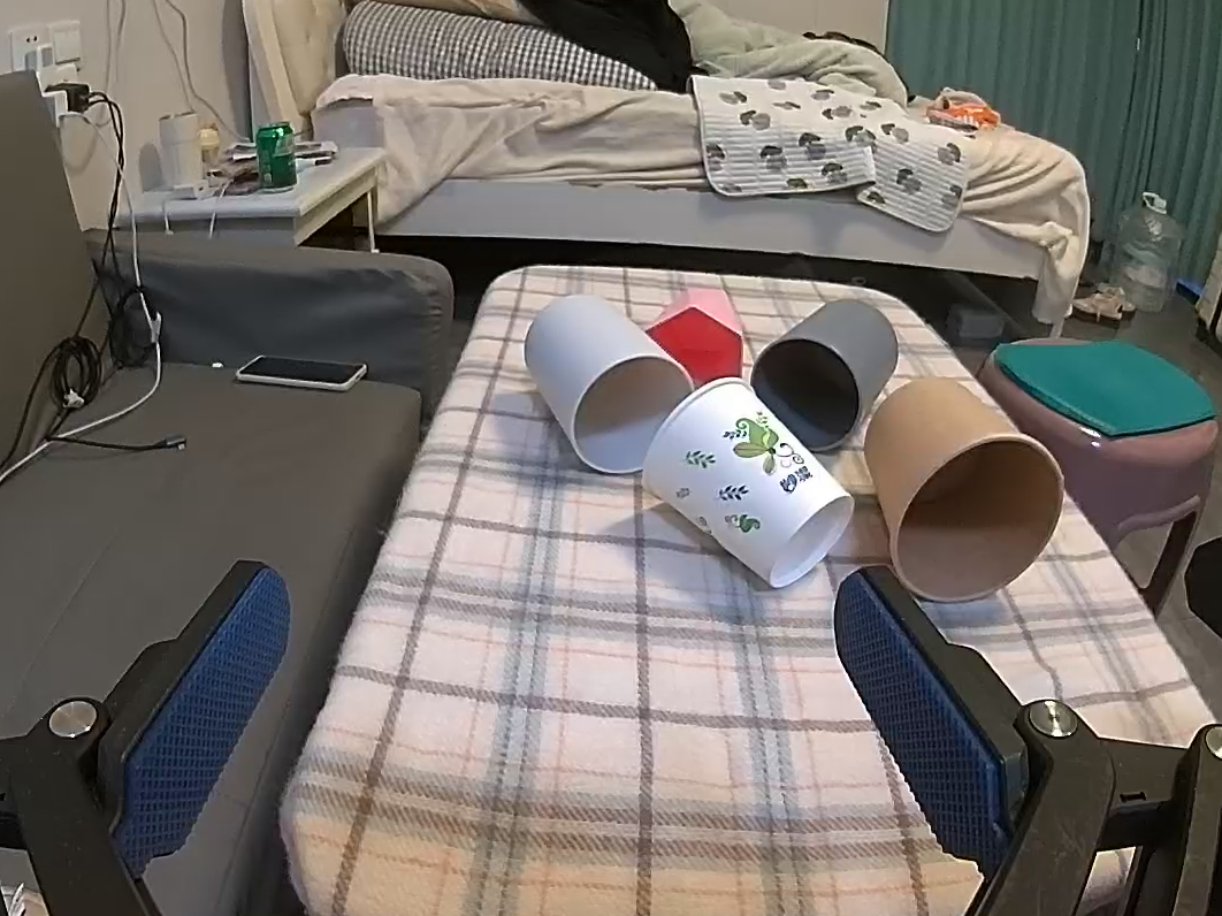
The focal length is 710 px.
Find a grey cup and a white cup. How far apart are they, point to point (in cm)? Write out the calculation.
Grey cup: at (793, 378), depth ≈ 42.8 cm
White cup: at (730, 466), depth ≈ 30.0 cm
Offset in the image plane ≈ 8.2 cm
Depth offset = 42.8 - 30.0 = 12.8 cm
Total distance = sqrt(offset in the image plane^2 + depth offset^2) = sqrt(8.2^2 + 12.8^2) = 15.2 cm
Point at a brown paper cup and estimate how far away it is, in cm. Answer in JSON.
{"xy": [972, 497], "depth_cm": 33.5}
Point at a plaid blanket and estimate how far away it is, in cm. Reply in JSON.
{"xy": [601, 819], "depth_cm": 20.2}
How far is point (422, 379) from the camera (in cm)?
90.1
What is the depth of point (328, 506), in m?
0.658
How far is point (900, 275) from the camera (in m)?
1.867
